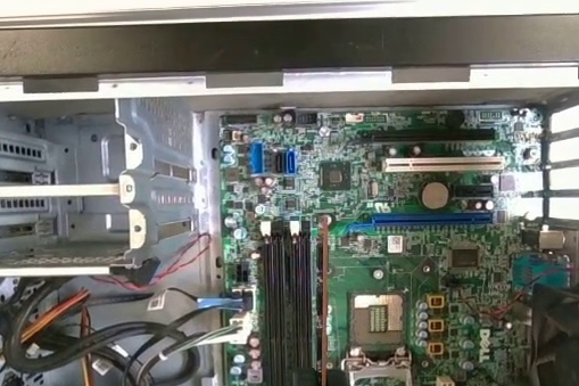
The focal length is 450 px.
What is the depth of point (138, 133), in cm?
21.7
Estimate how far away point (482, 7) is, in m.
0.175
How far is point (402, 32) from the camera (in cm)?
17.7
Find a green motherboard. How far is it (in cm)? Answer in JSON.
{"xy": [416, 189], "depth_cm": 34.0}
